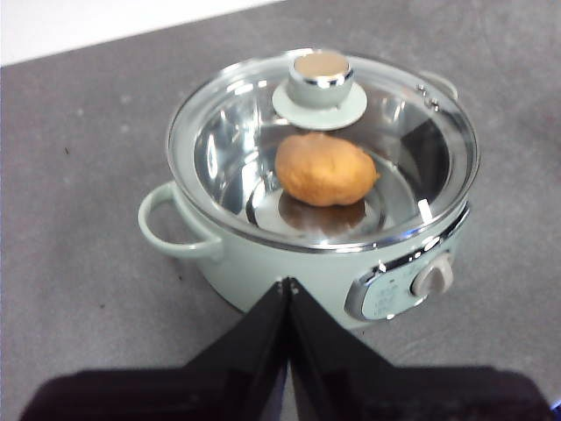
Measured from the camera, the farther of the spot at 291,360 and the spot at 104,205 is the spot at 104,205.
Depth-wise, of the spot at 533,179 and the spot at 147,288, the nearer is the spot at 147,288.
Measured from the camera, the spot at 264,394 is 8.5 centimetres away.
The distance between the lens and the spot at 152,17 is 70.8 centimetres.
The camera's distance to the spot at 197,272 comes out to 40.1 centimetres.
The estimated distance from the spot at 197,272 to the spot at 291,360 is 30.3 centimetres.
